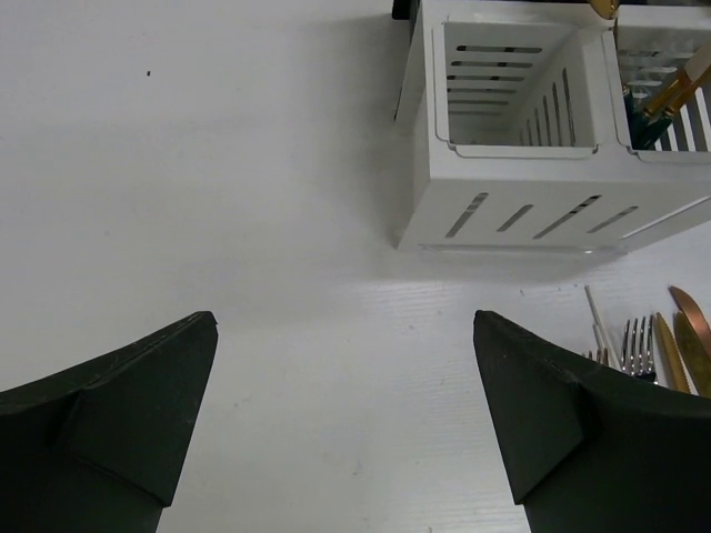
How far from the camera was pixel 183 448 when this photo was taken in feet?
0.41

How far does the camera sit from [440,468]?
11.98 inches

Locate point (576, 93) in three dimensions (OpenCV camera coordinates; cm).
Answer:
(11.8, -9.7, 23.4)

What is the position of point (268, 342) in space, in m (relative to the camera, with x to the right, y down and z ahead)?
(-0.066, 0.051, 0.318)

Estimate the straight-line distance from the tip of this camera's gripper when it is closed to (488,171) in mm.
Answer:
112

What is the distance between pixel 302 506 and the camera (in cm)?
29.6

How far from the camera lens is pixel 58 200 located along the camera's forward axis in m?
0.34

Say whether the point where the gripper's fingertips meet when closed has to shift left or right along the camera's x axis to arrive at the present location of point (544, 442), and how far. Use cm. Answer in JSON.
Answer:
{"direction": "right", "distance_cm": 4.6}

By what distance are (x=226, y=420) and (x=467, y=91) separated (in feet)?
0.91

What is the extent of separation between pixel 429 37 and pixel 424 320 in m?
0.19

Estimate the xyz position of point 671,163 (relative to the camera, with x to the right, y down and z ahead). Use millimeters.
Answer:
(157, -55, 215)

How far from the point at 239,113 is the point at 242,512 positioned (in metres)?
0.30

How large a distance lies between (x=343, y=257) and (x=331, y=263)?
0.035ft

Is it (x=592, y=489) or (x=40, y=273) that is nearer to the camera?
(x=592, y=489)

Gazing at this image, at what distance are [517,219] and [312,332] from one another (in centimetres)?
16.1

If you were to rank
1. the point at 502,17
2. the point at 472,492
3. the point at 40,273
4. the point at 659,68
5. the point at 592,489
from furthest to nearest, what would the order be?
the point at 40,273 → the point at 472,492 → the point at 659,68 → the point at 502,17 → the point at 592,489

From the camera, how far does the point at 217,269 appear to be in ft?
1.07

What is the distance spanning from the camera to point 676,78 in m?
0.26

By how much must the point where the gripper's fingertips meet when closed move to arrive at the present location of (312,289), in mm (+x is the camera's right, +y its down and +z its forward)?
(-29, -4, 178)

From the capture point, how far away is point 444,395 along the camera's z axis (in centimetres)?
31.4

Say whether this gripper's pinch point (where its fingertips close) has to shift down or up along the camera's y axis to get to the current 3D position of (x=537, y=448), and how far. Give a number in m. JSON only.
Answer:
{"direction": "down", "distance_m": 0.023}

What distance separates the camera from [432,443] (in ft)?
1.01

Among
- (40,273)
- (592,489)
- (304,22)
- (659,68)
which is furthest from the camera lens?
(304,22)

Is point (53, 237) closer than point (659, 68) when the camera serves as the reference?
No

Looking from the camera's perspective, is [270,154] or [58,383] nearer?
[58,383]

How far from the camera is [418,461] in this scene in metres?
0.30

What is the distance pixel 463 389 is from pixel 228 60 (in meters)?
0.33
